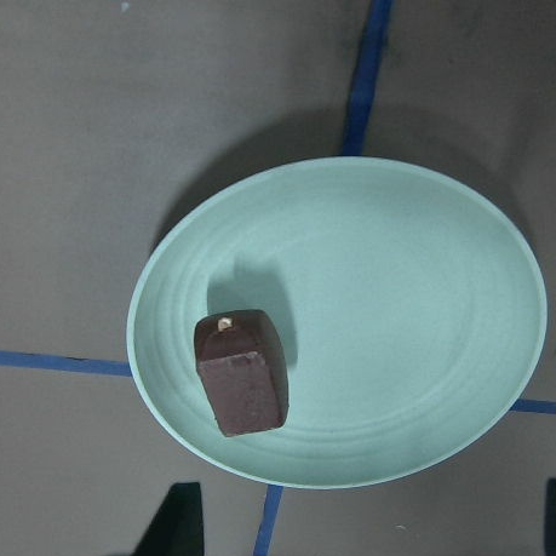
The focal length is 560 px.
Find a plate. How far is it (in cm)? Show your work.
Position in the image: (397, 284)
Edge pixels: (129, 322), (545, 322)
Span in pixels = 545 − 129 = 416 px
Physical span ≈ 19.1 cm
Distance from the camera = focal length × physical span / span in pixels = 560 × 19.1 / 416 = 25.7 cm
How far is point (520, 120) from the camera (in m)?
0.24
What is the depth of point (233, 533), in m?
0.38
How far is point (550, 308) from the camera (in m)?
0.30
